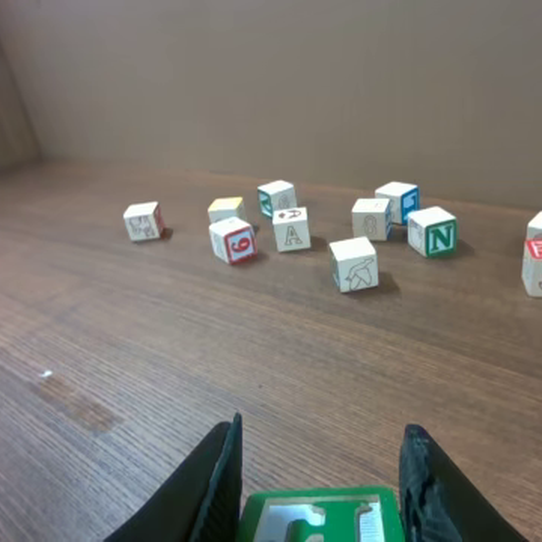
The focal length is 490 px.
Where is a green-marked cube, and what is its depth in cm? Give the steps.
Pixel: (431, 231)
Endpoints: (408, 231), (456, 231)
Size in the image = 456 - 408 = 48 px
True size ~ 3.9 cm
Depth = focal length * true size / size in the image = 490 * 3.9 / 48 = 39.8 cm
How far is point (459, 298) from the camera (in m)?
0.347
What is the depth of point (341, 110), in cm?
54.1
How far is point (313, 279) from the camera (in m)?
0.396
